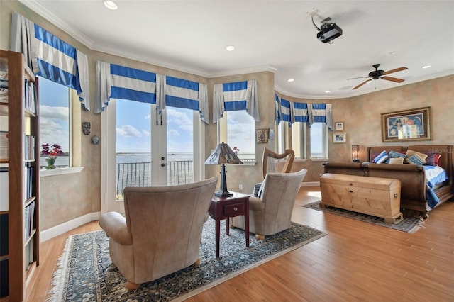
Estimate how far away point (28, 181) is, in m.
1.857
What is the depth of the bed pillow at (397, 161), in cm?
458.6
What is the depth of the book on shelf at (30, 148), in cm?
182.6
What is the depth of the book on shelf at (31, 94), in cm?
183.0
